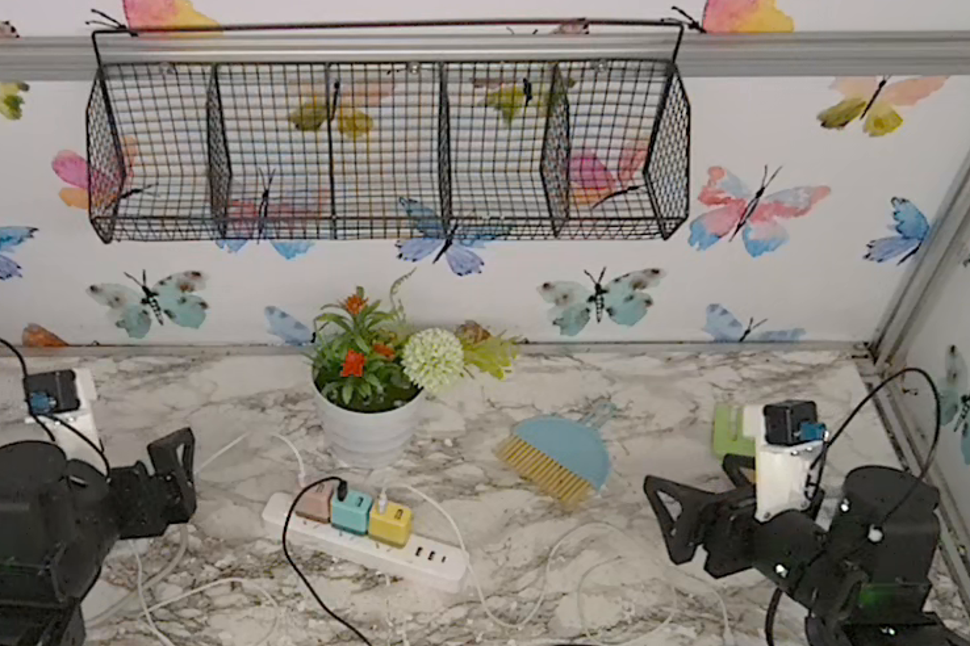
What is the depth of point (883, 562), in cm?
66.1
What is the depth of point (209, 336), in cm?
125.7
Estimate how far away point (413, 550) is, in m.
1.017
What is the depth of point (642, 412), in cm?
117.6
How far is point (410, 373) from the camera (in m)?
1.012
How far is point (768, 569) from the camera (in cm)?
76.7
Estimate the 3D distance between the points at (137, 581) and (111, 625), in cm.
5.4
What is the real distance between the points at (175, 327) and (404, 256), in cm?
30.6
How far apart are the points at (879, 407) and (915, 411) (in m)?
0.061
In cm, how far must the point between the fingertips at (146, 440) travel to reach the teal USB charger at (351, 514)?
24.2
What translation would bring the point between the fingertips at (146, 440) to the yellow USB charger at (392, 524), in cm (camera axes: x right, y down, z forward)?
21.4, 8.4, 14.3
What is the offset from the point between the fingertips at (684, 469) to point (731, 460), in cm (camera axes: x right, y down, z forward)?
4.4, -0.8, 0.8
